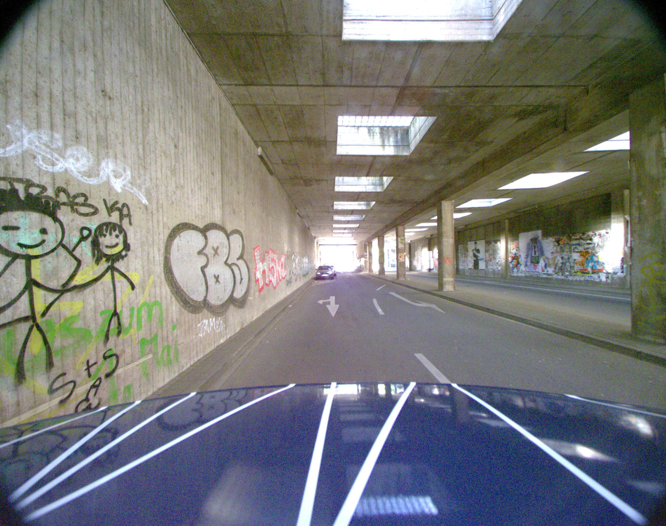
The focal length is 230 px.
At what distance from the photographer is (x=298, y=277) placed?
47.8ft

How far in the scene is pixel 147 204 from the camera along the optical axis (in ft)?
8.98

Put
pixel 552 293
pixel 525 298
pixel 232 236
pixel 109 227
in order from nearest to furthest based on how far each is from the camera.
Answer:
pixel 109 227, pixel 232 236, pixel 525 298, pixel 552 293

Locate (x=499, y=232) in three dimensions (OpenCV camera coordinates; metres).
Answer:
(13.18, -2.68, 18.66)

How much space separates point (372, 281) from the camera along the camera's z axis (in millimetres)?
19155

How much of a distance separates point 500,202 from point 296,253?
499 inches

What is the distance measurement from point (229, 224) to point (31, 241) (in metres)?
3.35

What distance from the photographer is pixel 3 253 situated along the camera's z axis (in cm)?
153

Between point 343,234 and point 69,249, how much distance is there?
1012 inches

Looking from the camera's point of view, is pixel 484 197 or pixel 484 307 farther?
pixel 484 197

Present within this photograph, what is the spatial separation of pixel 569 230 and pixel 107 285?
62.3ft

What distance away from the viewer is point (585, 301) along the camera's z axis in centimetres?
892

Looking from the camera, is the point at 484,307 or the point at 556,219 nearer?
the point at 484,307

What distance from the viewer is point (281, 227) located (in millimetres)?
10151

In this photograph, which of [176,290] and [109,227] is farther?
[176,290]

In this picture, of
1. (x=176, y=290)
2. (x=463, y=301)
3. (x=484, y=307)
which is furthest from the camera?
(x=463, y=301)

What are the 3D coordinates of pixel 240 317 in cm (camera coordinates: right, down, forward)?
(-215, 118, 536)

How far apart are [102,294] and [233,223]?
125 inches

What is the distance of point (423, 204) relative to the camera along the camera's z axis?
40.9 ft

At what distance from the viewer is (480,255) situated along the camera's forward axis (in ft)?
69.4

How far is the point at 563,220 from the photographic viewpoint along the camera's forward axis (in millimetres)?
13419

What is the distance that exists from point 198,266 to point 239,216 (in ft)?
6.96

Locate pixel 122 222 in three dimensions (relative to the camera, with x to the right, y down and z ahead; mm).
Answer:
(-2185, -449, 2416)
